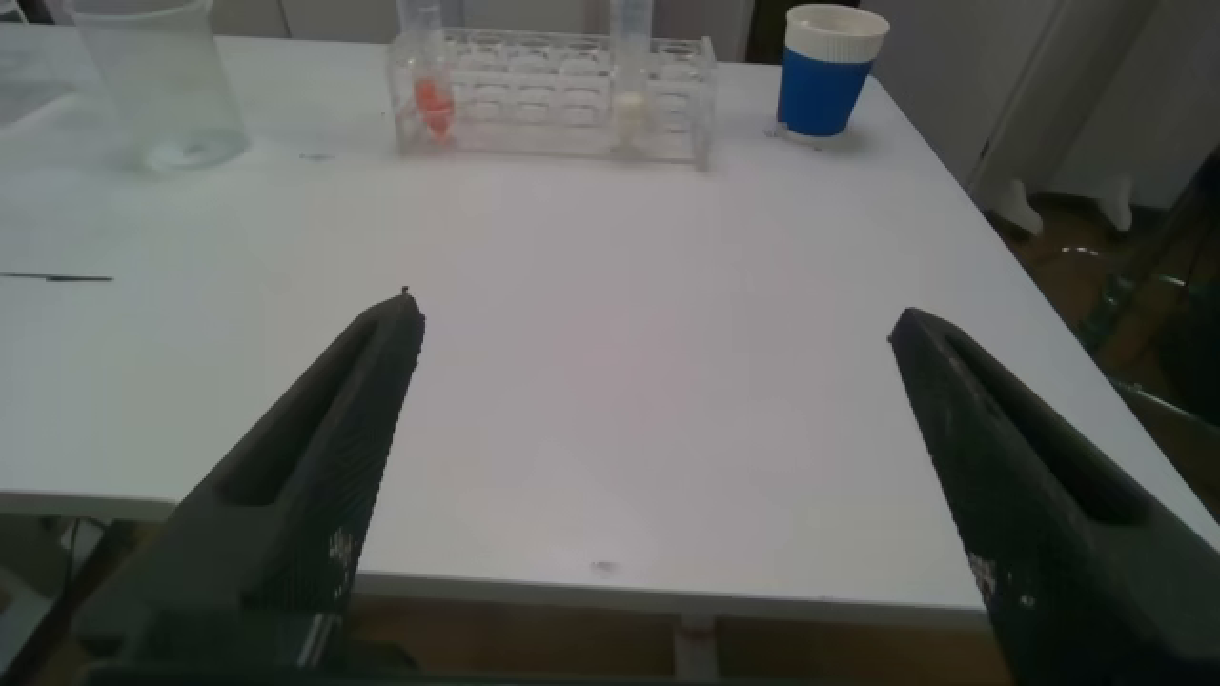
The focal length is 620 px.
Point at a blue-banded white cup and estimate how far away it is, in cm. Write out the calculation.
Pixel: (835, 35)
Endpoints: (782, 69), (865, 77)
Apparent span = √((865 − 782)² + (77 − 69)²) = 83 px
Actual span ≈ 6.4 cm
Depth = focal length × actual span / apparent span = 620 × 6.4 / 83 = 47.8 cm
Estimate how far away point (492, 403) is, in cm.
29.8
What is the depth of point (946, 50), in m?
1.394
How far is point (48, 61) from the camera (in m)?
0.569
